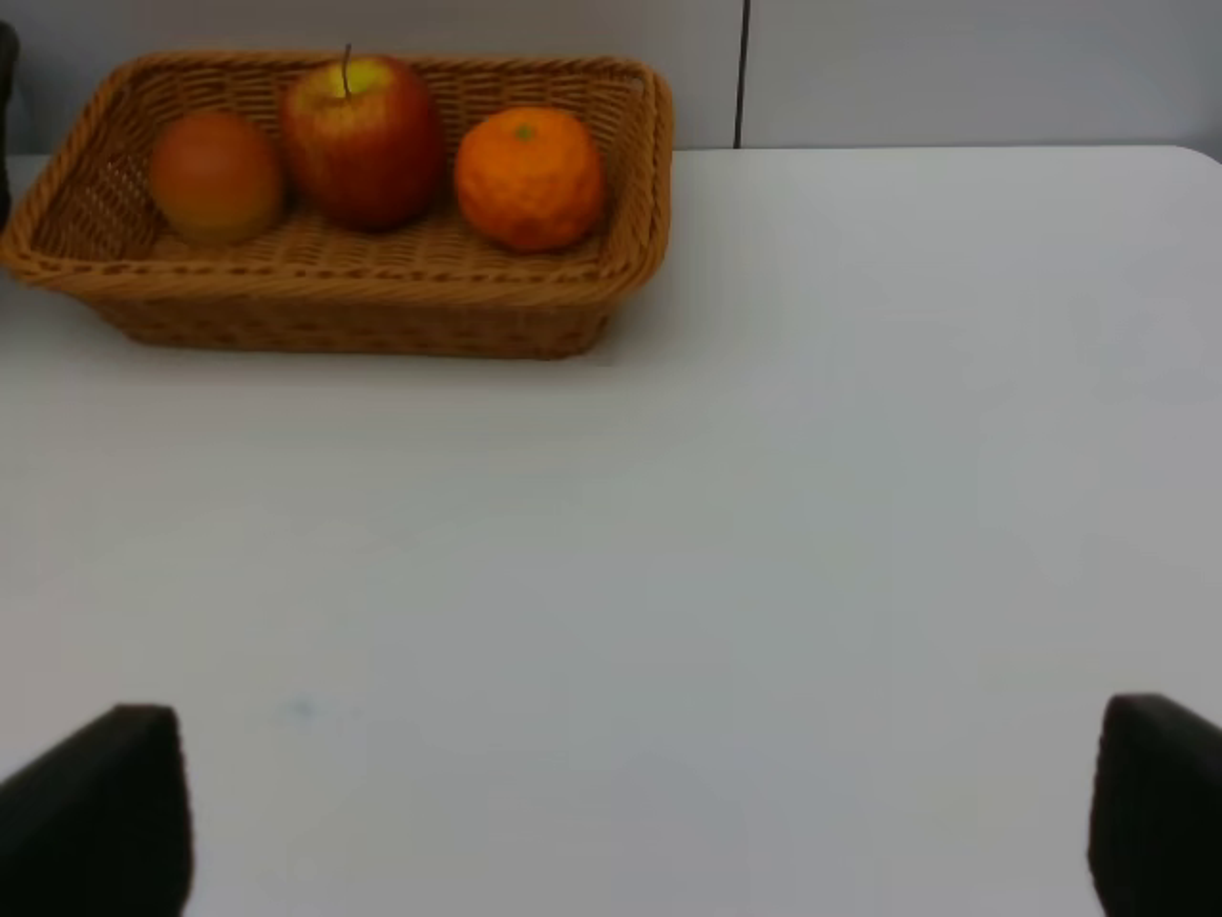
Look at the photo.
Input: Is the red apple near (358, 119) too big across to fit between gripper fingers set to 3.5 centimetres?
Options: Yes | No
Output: Yes
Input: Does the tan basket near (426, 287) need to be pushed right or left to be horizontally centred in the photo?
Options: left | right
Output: right
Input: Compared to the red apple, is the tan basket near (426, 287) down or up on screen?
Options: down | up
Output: down
